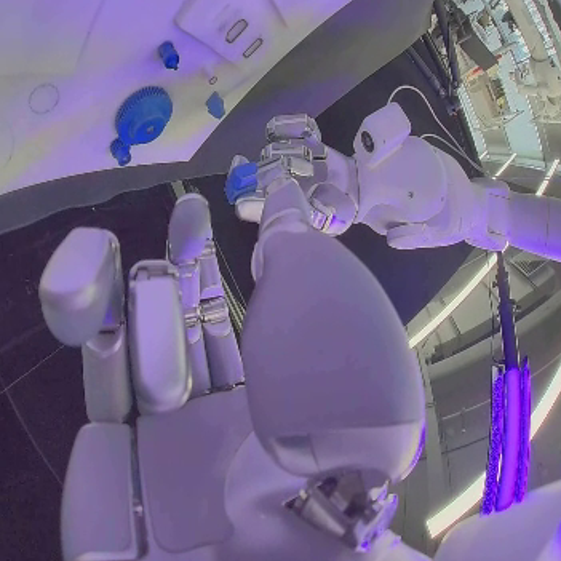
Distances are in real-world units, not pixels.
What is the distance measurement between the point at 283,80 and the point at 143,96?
230mm

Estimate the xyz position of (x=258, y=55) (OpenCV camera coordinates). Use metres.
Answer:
(-0.018, -0.201, 0.188)

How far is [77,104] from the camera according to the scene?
93mm

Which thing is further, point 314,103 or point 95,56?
point 314,103

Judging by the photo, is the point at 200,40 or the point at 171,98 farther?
the point at 171,98

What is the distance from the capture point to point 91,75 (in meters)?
0.09

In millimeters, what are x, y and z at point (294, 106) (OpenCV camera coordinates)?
(39, -296, 403)

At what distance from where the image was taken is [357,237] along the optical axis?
1.14 metres

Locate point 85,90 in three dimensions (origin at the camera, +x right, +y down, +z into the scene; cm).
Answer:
(-14.1, -11.3, 9.1)

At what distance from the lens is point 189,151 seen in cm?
29.9

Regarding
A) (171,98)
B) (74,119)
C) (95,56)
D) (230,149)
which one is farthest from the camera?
(230,149)

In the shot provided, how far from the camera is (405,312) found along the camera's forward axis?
1.28m

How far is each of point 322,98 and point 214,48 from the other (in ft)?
1.30

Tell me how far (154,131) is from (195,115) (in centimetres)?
8.0

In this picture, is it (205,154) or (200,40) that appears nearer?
(200,40)

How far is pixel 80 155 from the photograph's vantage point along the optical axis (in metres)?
0.14

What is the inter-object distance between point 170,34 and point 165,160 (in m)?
0.19

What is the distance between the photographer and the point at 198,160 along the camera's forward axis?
0.36 metres

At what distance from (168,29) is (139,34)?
24mm

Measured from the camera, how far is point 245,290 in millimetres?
1158

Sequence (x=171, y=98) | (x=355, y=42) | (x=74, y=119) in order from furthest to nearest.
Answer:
(x=355, y=42) > (x=171, y=98) > (x=74, y=119)

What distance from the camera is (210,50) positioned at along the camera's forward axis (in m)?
0.15

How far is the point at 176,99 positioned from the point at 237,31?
0.09 meters
